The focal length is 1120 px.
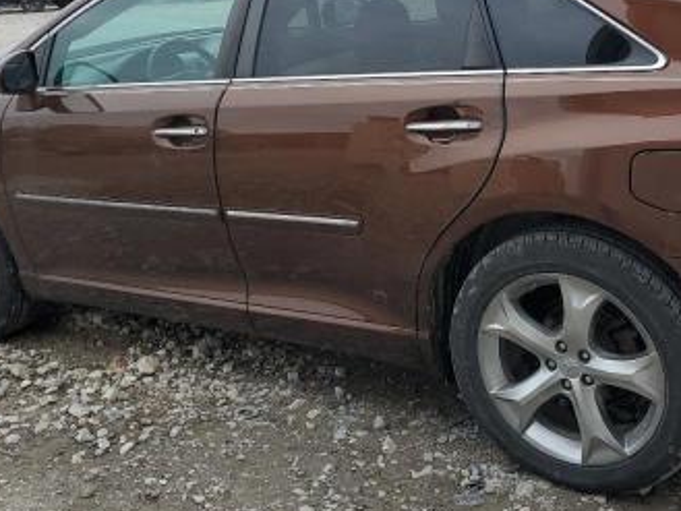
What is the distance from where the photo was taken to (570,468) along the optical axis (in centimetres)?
322

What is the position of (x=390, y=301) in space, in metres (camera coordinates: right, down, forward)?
(0.16, 0.14, 3.53)

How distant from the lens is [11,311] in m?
4.80

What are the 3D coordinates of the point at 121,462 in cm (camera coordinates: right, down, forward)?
(-71, 67, 377)

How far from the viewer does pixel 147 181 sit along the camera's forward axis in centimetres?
402

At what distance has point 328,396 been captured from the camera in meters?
4.08

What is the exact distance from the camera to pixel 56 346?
483 centimetres

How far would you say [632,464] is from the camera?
3087mm

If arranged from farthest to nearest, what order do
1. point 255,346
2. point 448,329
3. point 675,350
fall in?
point 255,346 > point 448,329 > point 675,350

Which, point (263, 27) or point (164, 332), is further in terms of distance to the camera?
point (164, 332)

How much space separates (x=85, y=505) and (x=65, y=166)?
4.47ft

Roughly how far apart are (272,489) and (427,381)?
2.82 ft

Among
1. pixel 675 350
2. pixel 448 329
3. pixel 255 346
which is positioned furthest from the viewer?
pixel 255 346

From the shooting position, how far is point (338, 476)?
3527 mm

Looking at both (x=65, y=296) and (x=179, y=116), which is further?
(x=65, y=296)

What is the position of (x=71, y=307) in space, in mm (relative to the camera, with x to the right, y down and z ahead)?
(-1212, 231, 5209)

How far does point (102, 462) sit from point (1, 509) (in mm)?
360

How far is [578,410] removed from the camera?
10.4 feet

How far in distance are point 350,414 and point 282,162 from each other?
94 cm

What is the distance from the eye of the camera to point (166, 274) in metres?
4.16

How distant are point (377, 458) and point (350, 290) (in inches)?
21.4

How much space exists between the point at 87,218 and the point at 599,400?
2110mm

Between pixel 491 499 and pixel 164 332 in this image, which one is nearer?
pixel 491 499
